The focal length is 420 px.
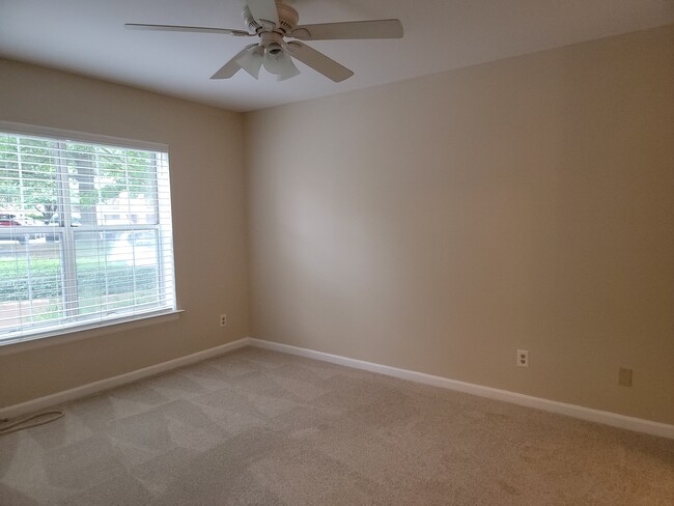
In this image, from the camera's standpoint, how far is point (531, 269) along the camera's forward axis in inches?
113

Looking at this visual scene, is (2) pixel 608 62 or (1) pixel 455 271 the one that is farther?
(1) pixel 455 271

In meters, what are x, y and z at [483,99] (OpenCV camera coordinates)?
(1.05, -1.10, 2.97)

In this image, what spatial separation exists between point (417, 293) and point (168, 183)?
93.6 inches

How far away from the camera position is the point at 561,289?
9.07 ft

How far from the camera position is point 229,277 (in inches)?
169

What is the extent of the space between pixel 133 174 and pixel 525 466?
3484 millimetres

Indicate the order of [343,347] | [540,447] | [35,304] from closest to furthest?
[540,447] < [35,304] < [343,347]

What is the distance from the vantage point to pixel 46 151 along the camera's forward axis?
297 centimetres

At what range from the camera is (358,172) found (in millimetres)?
3613

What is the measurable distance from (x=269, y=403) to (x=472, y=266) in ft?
5.91

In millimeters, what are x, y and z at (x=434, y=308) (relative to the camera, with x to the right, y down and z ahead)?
(776, 439, 3291)

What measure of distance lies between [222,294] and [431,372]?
7.18 feet

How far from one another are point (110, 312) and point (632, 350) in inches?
148

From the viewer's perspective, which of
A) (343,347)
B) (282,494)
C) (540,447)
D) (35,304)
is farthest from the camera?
(343,347)

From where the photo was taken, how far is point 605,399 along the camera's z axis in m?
2.66

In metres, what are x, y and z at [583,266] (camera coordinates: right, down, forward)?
(1.59, 0.09, 2.68)

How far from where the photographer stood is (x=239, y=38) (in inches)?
97.3

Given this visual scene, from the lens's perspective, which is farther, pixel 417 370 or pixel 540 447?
pixel 417 370

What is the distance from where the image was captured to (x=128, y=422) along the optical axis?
9.06ft

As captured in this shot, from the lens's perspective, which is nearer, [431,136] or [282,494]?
[282,494]

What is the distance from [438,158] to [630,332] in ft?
5.63

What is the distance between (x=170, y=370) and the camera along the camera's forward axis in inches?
146
